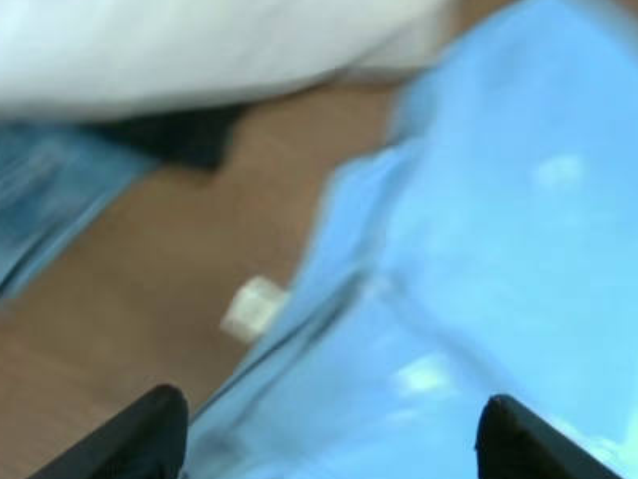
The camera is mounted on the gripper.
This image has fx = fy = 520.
How far is point (343, 42) from me, looking through this camera? About 23.3 centimetres from the camera.
How far is point (58, 318) from me, looking through this camera? About 28.9 centimetres from the camera.
How far is point (600, 142) from me, looking through this camera? About 30.1 centimetres from the camera.
